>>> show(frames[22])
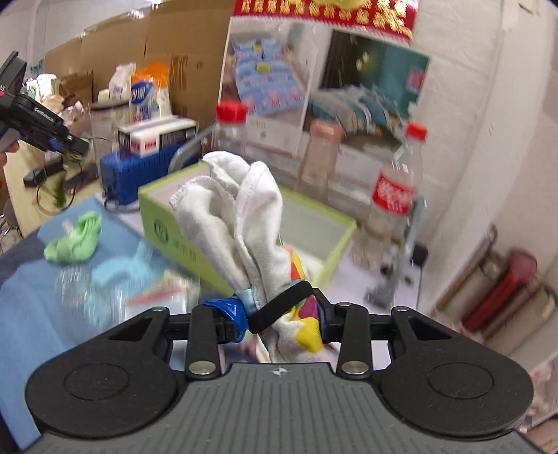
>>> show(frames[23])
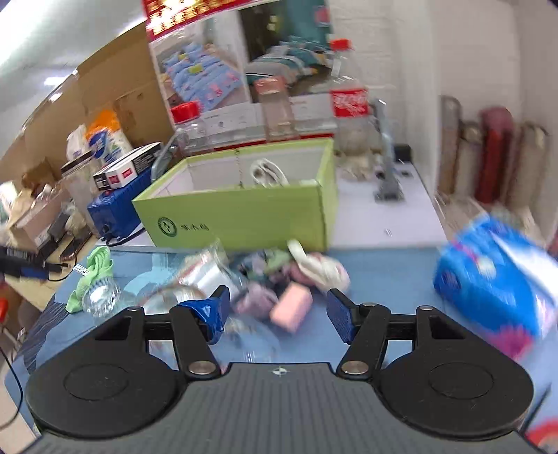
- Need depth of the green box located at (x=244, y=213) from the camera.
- ~30.1 centimeters
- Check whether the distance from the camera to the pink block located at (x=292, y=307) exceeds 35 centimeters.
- no
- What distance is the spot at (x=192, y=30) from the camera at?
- ~42.0 centimeters
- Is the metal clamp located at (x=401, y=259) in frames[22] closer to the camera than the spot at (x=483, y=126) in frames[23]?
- yes
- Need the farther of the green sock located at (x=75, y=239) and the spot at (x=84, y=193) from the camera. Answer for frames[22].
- the spot at (x=84, y=193)
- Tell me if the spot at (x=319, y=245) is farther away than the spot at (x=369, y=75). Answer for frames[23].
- no
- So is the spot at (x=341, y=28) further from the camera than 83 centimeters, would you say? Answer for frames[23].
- no
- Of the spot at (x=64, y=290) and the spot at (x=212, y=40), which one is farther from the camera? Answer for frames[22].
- the spot at (x=212, y=40)
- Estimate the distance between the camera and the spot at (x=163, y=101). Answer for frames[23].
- ~54.0 centimeters
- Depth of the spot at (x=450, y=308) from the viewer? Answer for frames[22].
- ~47.4 centimeters
